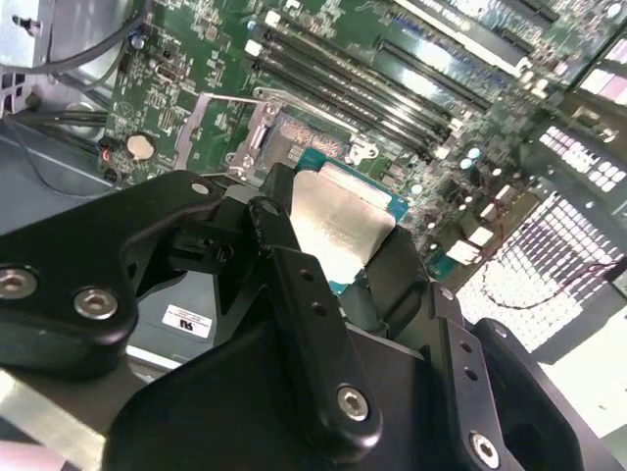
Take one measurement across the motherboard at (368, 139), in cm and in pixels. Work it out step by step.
True span ≈ 32.1 cm
Opposite edges: (103, 139), (525, 139)
Span in pixels = 525 - 103 = 422 px
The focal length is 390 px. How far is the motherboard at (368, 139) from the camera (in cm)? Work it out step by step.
Depth = focal length × true span / span in pixels = 390 × 32.1 / 422 = 29.7 cm
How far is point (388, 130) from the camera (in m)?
0.29
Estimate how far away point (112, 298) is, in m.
0.06
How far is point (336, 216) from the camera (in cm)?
14.4
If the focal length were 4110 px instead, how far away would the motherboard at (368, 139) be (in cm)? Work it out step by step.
Depth = focal length × true span / span in pixels = 4110 × 32.1 / 422 = 312.6 cm
